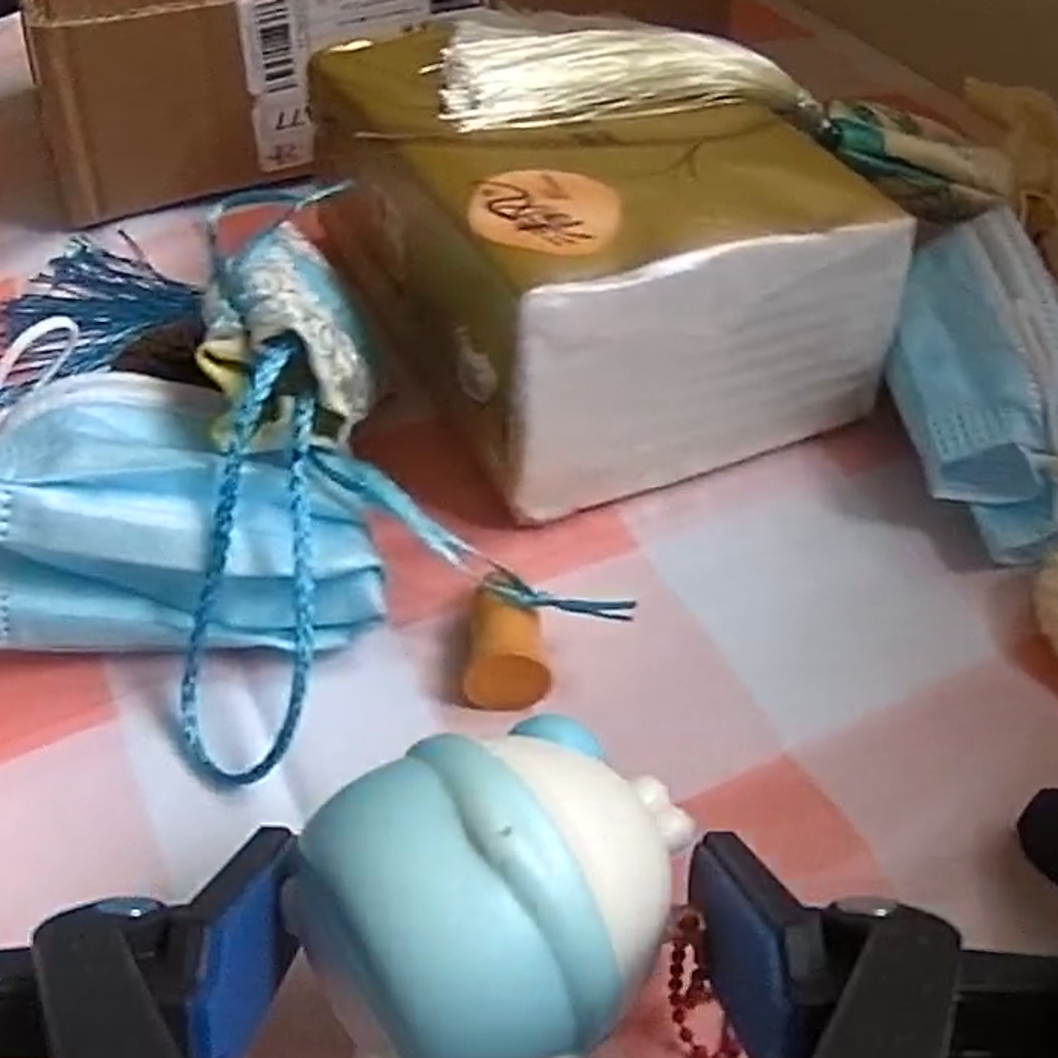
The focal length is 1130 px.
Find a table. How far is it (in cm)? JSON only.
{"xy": [818, 661], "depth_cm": 21.5}
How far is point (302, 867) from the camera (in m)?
0.13
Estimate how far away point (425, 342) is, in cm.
24.7
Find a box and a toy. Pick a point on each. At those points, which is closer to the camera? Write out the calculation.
Box: pixel (363, 8), depth ≈ 29.5 cm
Toy: pixel (477, 919), depth ≈ 11.6 cm
Depths: 11.6 < 29.5
Closer to the camera: toy
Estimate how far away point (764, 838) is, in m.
0.19
